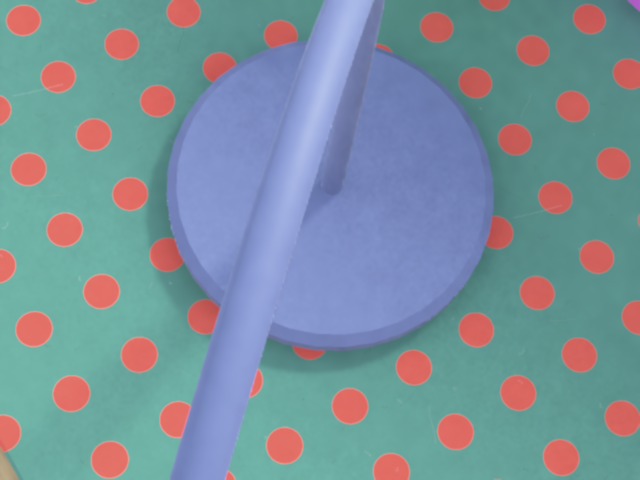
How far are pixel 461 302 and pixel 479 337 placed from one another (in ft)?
0.066

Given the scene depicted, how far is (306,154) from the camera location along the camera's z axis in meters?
0.313

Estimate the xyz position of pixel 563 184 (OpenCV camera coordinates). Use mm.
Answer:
(128, -29, 762)

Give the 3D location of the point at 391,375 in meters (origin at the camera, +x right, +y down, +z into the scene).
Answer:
(0.036, 0.067, 0.723)

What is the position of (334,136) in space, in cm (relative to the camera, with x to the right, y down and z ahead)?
(0.7, -4.7, 65.8)

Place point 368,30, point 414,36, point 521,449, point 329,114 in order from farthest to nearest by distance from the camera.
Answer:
point 414,36, point 521,449, point 368,30, point 329,114

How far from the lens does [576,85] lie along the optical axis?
78.0 cm

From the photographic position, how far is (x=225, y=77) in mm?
749

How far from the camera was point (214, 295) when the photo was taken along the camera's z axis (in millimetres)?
715

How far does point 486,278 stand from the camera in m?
0.743

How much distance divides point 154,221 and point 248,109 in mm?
75

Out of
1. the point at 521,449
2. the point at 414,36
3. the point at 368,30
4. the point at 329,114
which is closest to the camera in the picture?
the point at 329,114

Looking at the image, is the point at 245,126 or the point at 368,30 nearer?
the point at 368,30

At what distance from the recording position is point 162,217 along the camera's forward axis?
74.0cm

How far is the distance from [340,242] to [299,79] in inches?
15.80

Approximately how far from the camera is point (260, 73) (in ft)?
2.460

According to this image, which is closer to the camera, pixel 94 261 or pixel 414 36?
pixel 94 261

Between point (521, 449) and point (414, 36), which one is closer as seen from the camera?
point (521, 449)

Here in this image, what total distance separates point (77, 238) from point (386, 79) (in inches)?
7.03

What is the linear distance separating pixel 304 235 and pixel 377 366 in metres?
0.075

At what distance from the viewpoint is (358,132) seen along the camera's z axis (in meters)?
0.743

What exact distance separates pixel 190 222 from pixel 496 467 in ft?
0.634

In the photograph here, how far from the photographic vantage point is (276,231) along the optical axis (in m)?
0.305
